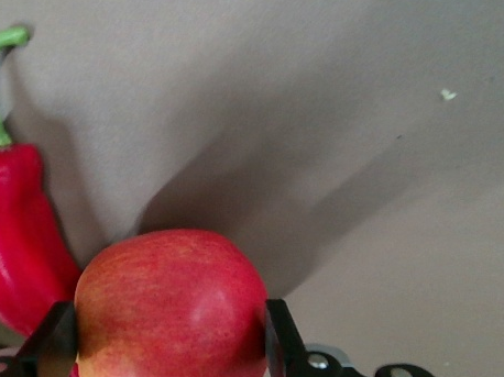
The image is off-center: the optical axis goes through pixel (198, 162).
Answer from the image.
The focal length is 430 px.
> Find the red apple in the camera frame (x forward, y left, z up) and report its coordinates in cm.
(13.8, 0.9, -5.2)
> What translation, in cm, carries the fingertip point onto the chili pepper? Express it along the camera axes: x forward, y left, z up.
(-0.1, 6.4, 3.5)
